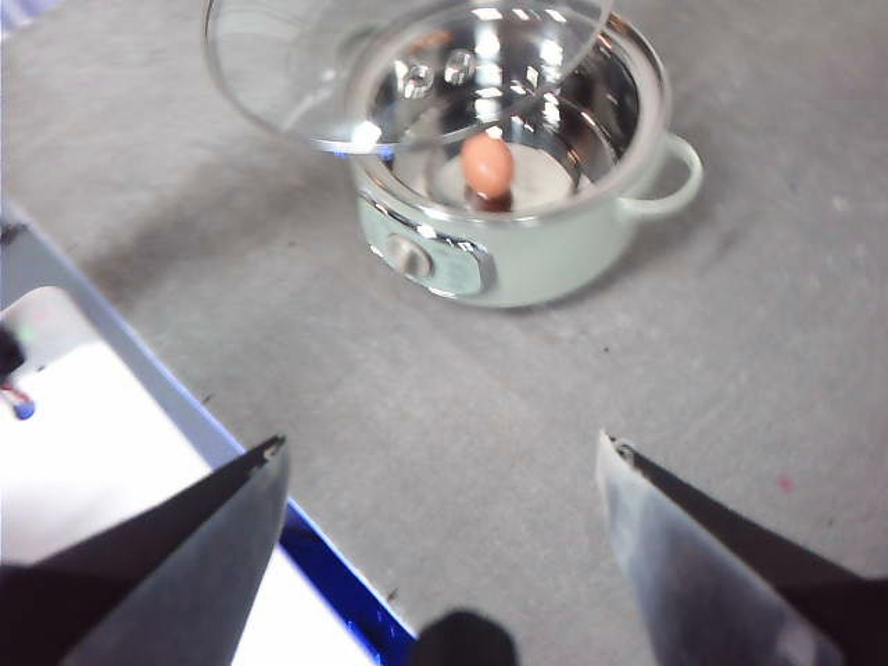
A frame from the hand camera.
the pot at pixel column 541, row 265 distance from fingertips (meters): 0.34
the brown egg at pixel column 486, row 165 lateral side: right
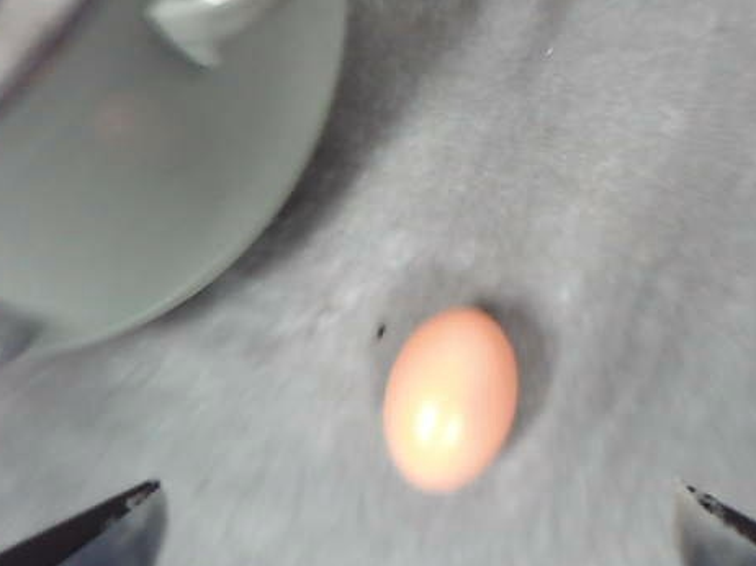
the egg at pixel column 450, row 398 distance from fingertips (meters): 0.11
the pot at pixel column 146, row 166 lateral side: left
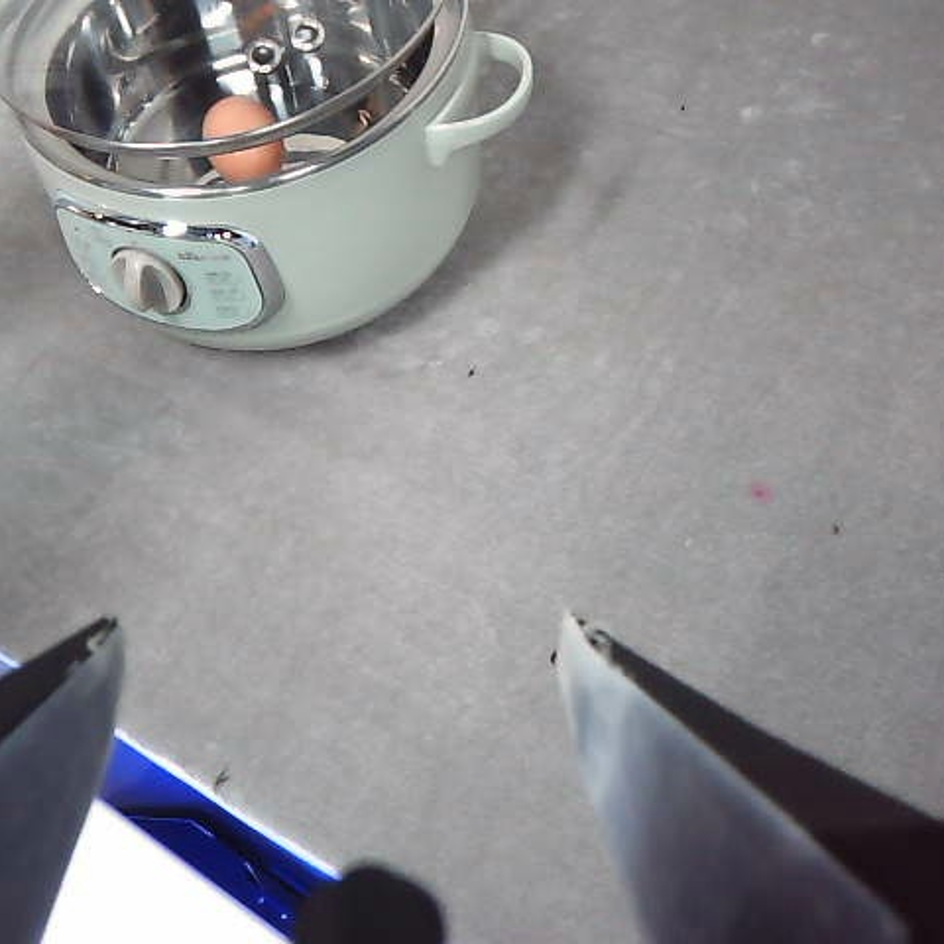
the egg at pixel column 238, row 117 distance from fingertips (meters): 0.42
